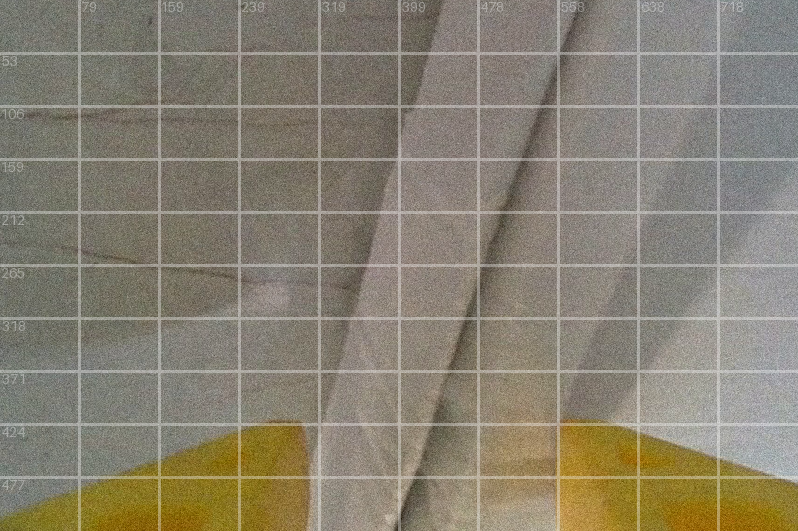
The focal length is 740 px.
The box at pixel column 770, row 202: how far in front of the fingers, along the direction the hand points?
About 6cm.
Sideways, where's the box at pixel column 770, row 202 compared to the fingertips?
Right: 7cm.
